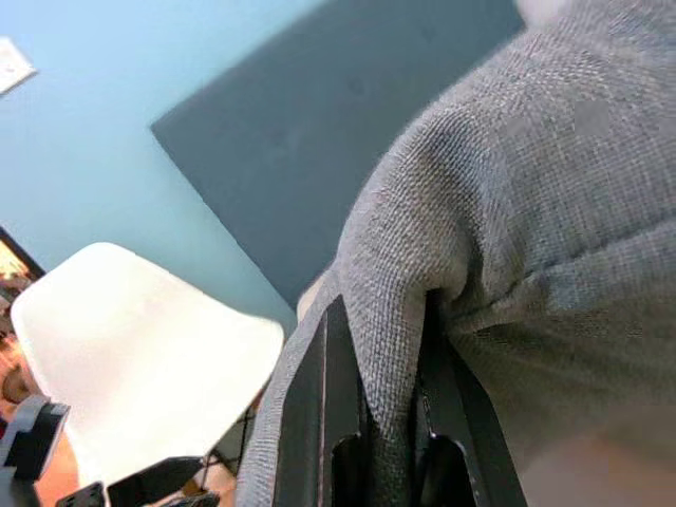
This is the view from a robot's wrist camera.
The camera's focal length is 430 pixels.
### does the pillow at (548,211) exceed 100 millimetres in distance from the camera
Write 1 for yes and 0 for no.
0

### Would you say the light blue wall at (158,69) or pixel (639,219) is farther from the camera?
the light blue wall at (158,69)

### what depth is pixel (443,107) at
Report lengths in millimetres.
77 millimetres

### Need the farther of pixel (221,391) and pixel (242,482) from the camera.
pixel (221,391)

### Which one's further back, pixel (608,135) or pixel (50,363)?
pixel (50,363)

